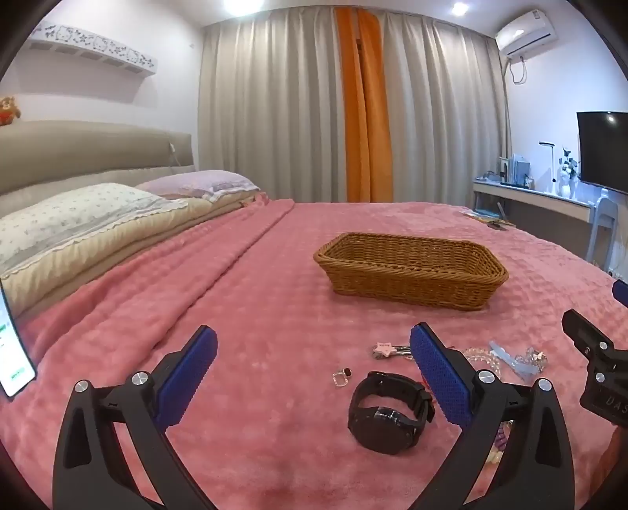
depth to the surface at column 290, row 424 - 15.9 cm
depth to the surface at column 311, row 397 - 18.7 cm
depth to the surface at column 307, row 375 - 21.3 cm
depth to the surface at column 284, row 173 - 203.2 cm
